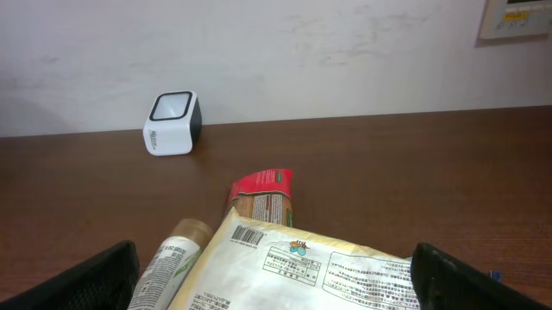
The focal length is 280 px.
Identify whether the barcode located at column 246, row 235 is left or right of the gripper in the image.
Left.
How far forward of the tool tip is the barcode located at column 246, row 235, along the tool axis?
11.5 cm.
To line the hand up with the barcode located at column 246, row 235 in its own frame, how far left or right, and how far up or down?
Left 2.4 cm, down 9.1 cm.
